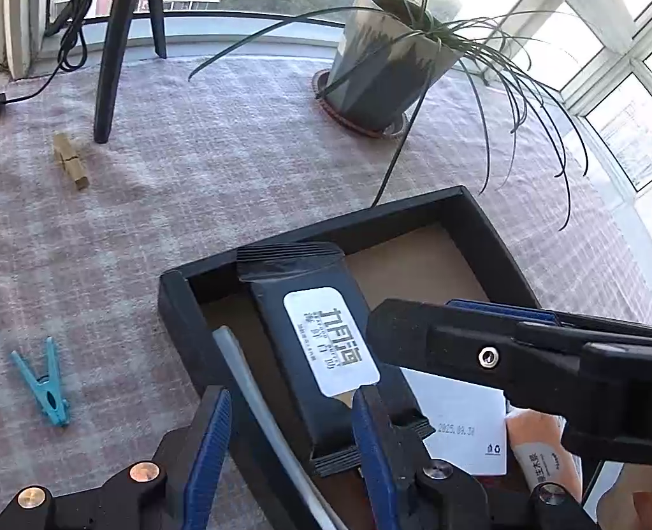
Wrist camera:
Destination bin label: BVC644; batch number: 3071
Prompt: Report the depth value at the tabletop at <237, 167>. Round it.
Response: 34 cm

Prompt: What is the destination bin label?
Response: It's BVC644

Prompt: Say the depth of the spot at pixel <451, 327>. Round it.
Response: 10 cm

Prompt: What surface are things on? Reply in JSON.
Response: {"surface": "plaid cloth", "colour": "greyish pink"}

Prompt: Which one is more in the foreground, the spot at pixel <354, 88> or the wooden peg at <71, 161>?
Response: the wooden peg at <71, 161>

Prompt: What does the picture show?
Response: Black gripper parts are over a dark tray of packaged items on a plaid cloth, with two clothespins and a potted plant nearby.

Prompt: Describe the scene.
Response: A black-rimmed tray holding a dark packet with a white label, a white card or box and other items sits on a plaid cloth. A wooden clothespin and a blue one lie to the left, and a potted plant with long thin leaves stands near the windows. Black gripper parts with blue pads reach in from the bottom and right.

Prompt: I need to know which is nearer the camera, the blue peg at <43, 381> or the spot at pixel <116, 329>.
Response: the blue peg at <43, 381>

